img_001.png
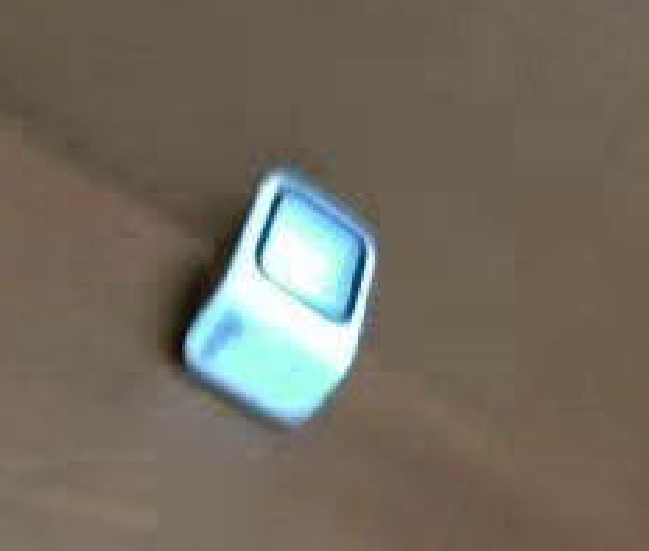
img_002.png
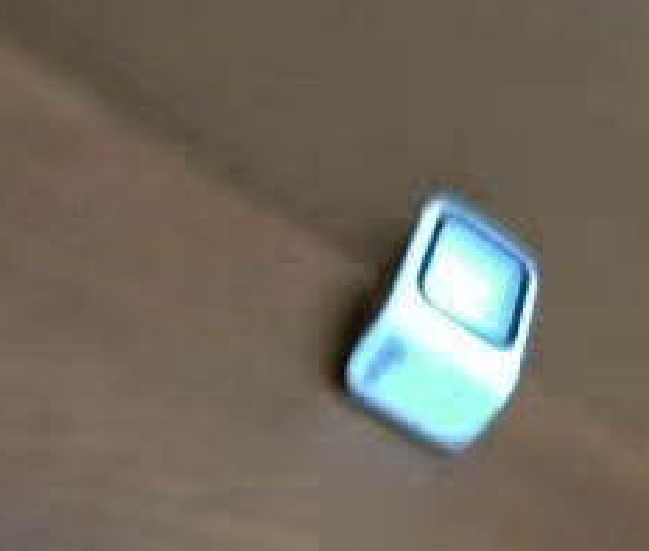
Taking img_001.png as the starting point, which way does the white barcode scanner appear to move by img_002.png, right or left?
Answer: right
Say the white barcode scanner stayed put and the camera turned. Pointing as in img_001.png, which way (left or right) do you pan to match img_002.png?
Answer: left
